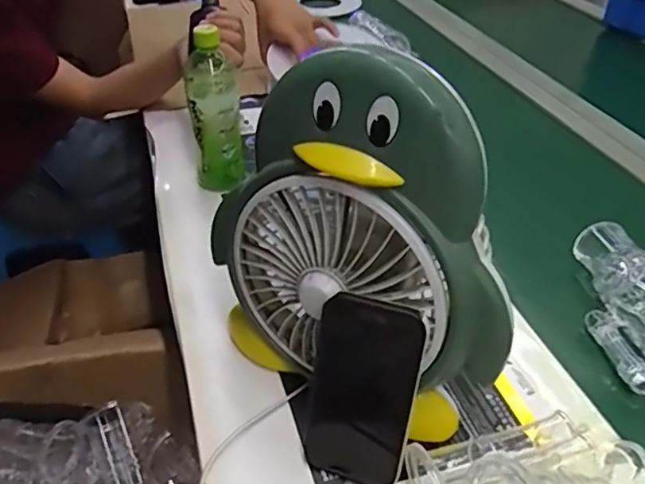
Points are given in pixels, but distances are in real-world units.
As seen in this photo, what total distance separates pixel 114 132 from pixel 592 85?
1148 mm

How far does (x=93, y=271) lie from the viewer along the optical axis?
1.167 meters

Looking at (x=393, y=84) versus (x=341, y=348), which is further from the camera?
(x=341, y=348)

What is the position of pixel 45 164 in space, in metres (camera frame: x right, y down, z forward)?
(-0.533, -0.149, 1.087)

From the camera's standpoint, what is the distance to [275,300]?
0.485 m

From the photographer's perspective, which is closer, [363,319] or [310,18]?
[363,319]

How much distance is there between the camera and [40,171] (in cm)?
109.4

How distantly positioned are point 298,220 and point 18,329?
941 millimetres

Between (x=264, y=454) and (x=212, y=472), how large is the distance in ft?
0.141

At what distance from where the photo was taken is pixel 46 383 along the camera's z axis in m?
0.697

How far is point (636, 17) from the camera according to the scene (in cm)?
119.4

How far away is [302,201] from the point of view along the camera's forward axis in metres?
0.421

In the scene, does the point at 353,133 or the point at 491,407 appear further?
the point at 491,407

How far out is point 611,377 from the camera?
0.561 meters

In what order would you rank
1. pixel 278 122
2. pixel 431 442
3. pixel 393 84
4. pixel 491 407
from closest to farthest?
pixel 393 84, pixel 278 122, pixel 431 442, pixel 491 407

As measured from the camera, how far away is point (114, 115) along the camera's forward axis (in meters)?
0.940

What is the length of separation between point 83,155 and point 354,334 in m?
0.710

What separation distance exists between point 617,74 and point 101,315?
1.350 m

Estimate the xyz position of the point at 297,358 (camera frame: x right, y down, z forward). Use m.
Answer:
(-0.022, 0.101, 0.500)

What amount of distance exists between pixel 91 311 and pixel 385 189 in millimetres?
941

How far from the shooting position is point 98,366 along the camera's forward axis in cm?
71.1

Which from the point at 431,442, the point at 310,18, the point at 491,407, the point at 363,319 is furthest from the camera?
the point at 310,18

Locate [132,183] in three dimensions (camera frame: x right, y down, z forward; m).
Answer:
(-0.383, -0.118, 1.145)
